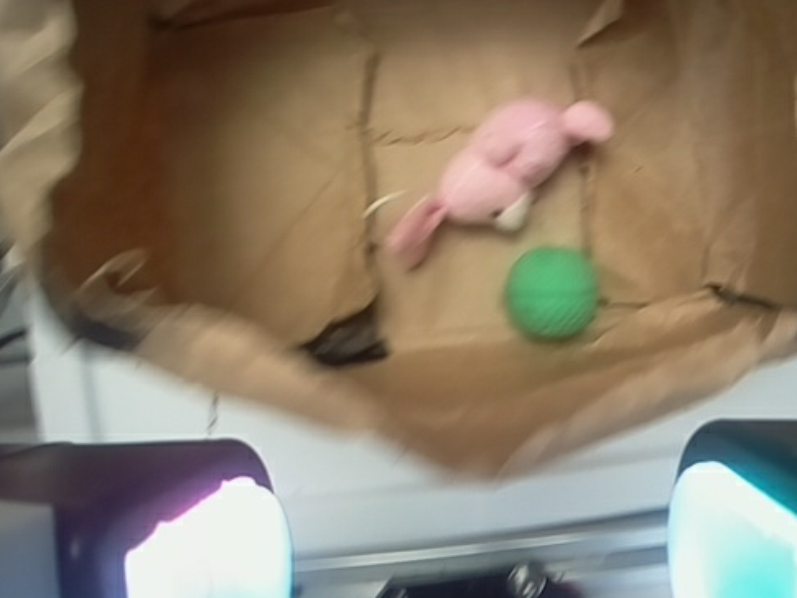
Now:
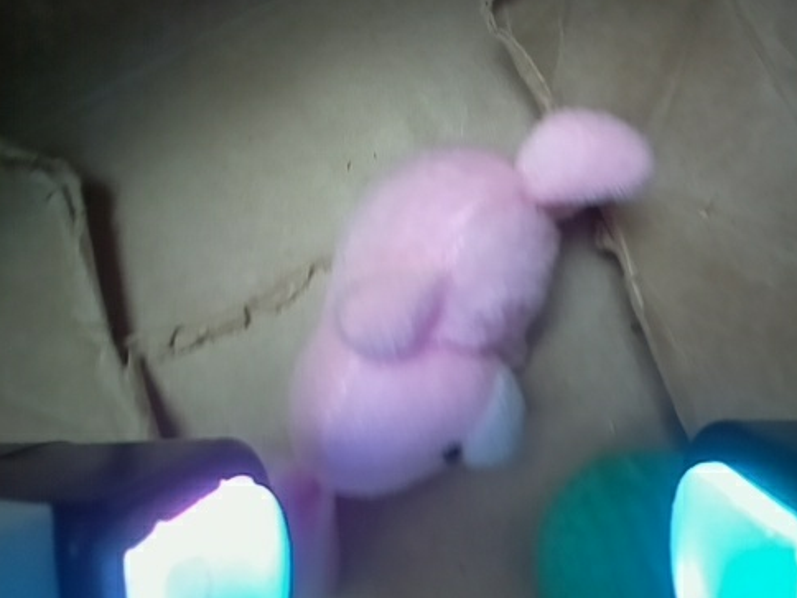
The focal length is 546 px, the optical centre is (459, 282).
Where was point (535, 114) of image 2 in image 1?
[577, 98]
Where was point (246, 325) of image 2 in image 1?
[418, 142]
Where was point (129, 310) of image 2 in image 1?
[367, 116]
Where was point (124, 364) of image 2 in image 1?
[359, 138]
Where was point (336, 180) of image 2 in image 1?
[480, 94]
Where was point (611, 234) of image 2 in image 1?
[590, 163]
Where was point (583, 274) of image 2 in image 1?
[570, 176]
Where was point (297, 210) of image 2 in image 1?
[458, 100]
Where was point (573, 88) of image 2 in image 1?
[599, 94]
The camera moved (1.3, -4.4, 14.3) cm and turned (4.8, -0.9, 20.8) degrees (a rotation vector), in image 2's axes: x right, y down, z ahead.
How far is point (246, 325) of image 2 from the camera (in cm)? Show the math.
In image 1: (418, 142)
Lens distortion: small
Corrected for the turn = (418, 142) rotated by (-4.8, 0.9, -20.8) degrees = (389, 211)
Disparity in x = 389 − 246 = 143 px
Pixels from centre = 389 − 459 = -70 px
Depth = (focal length × move right − pixels from centre × move ahead) / disparity = (546 × 1.3 − (-70) × 14.3) / 143 = (709.8 − (-1001)) / 143 = 1710.8 / 143 = 12.0 cm
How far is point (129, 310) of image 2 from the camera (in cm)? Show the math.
In image 1: (367, 116)
Lens distortion: too large to triangulate
Depth by eye ≈ 11.8 cm
